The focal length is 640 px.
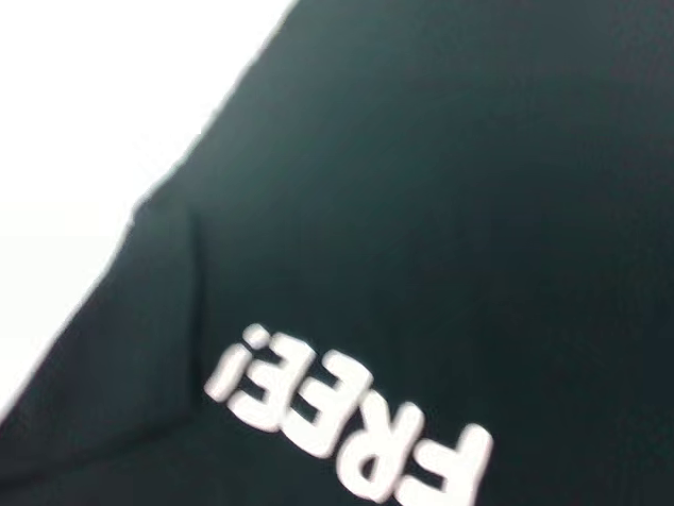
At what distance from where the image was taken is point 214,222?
487 millimetres

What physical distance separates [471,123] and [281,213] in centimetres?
14.5

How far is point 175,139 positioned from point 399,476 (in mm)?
386

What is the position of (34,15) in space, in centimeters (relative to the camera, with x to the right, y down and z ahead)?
(-33.2, -26.1, 71.7)

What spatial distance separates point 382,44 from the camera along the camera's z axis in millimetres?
524

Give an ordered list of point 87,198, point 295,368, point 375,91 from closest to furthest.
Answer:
point 295,368 < point 375,91 < point 87,198

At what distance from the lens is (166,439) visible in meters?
0.39

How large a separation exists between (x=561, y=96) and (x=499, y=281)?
139 millimetres

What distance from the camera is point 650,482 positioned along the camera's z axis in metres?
0.26

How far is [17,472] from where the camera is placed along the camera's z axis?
423 millimetres

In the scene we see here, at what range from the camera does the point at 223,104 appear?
1.895 feet

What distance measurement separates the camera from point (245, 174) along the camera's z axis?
0.51 meters

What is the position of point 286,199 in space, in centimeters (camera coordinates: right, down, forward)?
(-3.7, -3.9, 46.7)

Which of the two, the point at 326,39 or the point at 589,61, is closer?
the point at 589,61

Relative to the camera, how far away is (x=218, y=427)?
0.37 metres

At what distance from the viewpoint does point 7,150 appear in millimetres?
721

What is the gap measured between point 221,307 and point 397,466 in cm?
17.3

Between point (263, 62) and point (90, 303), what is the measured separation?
26.1cm

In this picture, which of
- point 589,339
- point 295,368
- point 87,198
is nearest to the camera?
point 589,339

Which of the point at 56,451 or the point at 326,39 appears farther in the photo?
the point at 326,39

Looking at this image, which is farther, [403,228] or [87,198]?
[87,198]

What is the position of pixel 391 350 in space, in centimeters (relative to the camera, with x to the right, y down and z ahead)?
(3.0, 5.3, 35.0)

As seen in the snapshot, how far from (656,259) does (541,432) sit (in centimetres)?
10.2
